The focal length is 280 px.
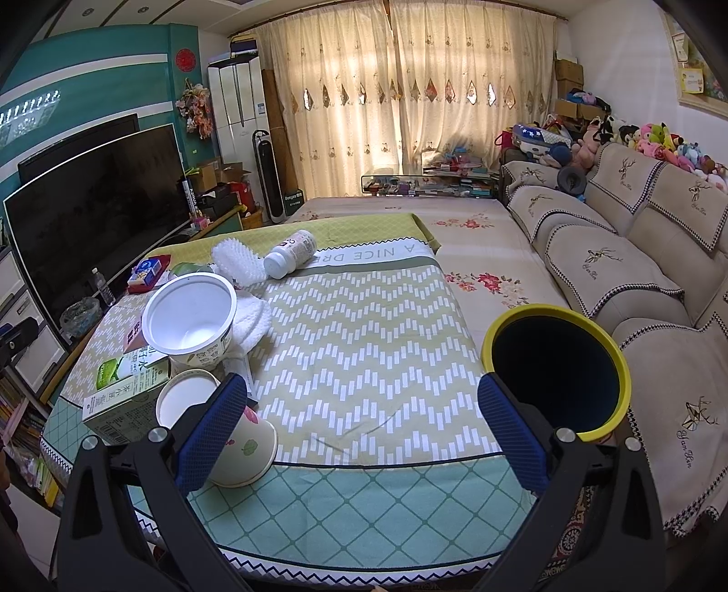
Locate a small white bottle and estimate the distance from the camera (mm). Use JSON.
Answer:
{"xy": [291, 253], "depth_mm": 400}

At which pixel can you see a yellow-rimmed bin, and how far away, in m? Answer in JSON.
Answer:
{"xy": [557, 371], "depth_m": 0.367}

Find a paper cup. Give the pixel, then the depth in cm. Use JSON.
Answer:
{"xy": [240, 437], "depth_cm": 16.3}

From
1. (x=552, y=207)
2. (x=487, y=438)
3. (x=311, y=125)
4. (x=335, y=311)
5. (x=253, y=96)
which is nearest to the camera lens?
(x=487, y=438)

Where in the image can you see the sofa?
(637, 254)

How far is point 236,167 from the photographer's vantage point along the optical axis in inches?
83.83

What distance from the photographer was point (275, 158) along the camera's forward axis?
2373 millimetres

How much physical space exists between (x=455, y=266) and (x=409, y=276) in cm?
107.4

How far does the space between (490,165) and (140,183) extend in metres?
2.98

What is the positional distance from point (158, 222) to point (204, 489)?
2.10 metres

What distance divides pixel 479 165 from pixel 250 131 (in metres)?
2.20

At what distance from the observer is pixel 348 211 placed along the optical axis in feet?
7.19

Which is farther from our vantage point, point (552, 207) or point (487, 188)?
point (487, 188)

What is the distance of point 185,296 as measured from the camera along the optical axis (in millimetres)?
234

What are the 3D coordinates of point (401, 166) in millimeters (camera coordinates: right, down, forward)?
(408, -1369, 2673)

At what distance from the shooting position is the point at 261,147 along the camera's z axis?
2.11 m

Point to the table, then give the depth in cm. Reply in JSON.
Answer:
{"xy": [364, 345], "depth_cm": 28.9}

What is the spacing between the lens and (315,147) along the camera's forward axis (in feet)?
8.53

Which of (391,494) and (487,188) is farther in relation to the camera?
(487,188)

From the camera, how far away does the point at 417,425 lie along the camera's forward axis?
210mm

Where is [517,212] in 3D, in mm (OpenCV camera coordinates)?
(1080, -593, 1672)

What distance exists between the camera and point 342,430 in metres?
0.21
